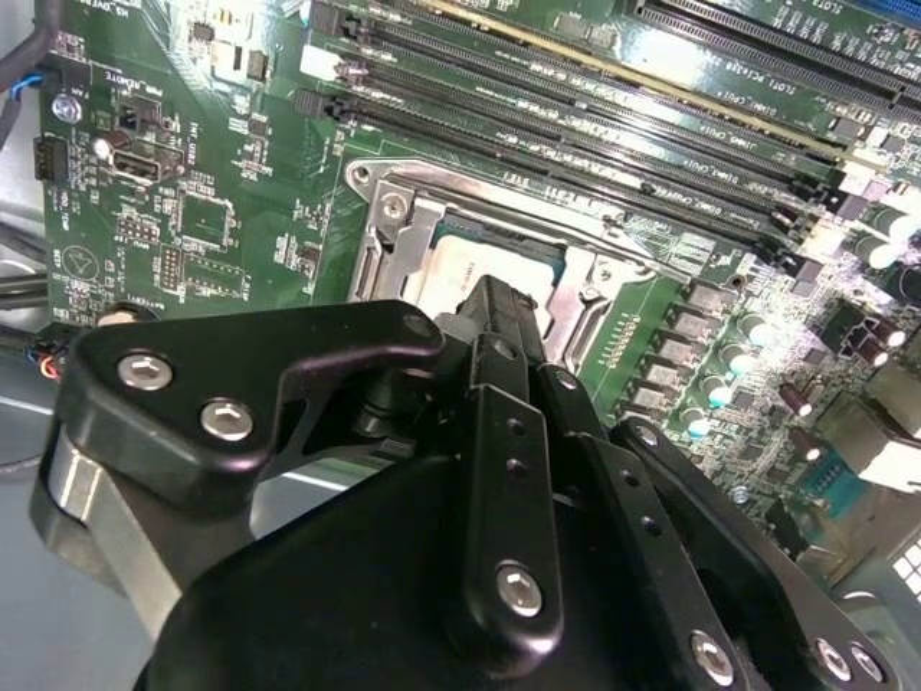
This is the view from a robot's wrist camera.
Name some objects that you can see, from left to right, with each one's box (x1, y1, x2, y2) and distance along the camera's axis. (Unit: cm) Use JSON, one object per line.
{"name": "green computer motherboard", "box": [36, 0, 921, 520], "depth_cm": 17.7}
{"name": "metal CPU socket bracket", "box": [345, 160, 668, 373], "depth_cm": 17.4}

